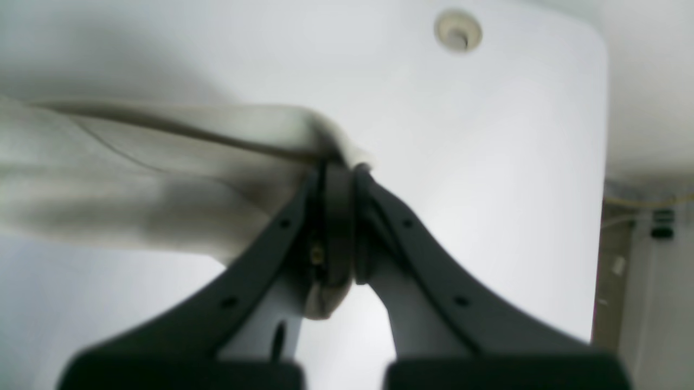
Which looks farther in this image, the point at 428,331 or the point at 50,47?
the point at 50,47

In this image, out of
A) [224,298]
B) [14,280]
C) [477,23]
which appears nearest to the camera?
[224,298]

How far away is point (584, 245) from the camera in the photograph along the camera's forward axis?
1.218 ft

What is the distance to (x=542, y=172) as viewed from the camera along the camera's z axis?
0.374 meters

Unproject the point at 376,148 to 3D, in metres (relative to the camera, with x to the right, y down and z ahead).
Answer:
(0.033, -0.054, 0.344)

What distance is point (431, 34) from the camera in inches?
14.89

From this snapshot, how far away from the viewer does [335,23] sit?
1.173 ft

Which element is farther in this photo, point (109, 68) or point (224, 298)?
point (109, 68)

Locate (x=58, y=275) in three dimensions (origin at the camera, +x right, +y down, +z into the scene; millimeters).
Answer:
(-278, 77, 282)

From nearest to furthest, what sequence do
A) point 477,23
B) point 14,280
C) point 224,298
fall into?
point 224,298 < point 14,280 < point 477,23

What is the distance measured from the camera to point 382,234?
85mm

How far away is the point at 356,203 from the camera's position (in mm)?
99

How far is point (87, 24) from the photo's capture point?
1.005 ft

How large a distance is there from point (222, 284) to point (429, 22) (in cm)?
42.0

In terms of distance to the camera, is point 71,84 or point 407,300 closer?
point 407,300

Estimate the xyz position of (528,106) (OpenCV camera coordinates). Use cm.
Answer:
(23.5, -11.5, 38.5)

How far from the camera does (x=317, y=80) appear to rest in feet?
1.128

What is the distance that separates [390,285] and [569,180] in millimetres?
404

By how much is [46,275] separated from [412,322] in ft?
1.222

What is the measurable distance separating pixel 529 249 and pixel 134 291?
0.436m

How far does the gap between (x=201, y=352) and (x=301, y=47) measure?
1.179ft

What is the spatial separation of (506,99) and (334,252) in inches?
15.00

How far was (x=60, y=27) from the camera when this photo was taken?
30.1 centimetres
